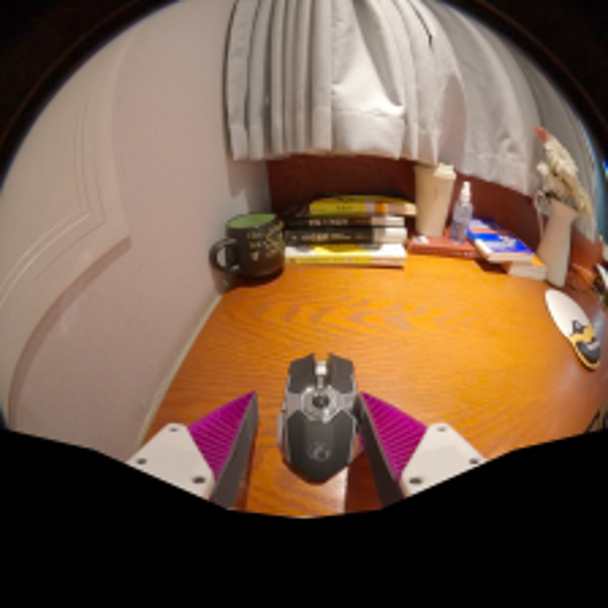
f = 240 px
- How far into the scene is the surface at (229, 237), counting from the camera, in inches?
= 13.3
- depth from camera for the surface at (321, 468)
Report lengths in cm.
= 14.2
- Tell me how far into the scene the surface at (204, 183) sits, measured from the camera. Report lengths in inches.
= 11.2
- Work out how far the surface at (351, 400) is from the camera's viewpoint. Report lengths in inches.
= 6.8
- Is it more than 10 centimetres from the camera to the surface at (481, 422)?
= Yep
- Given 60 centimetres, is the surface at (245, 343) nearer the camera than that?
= Yep
